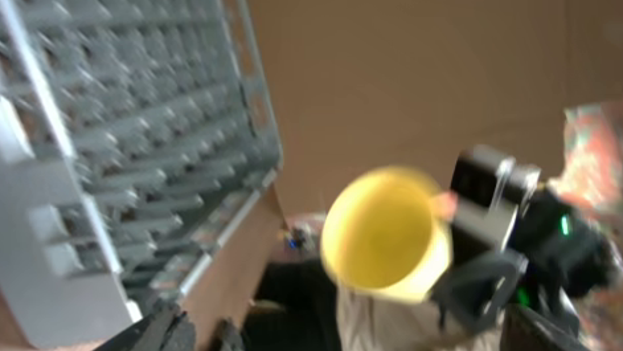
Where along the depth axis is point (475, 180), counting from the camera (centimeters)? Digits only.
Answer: 34.5
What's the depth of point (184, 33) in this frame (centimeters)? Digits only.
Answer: 65.2
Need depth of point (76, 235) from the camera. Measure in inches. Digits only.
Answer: 13.5
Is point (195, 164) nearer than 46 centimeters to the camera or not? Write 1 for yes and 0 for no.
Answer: 0
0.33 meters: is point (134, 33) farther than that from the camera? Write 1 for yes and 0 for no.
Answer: 1
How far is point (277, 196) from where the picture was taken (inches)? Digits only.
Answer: 41.4
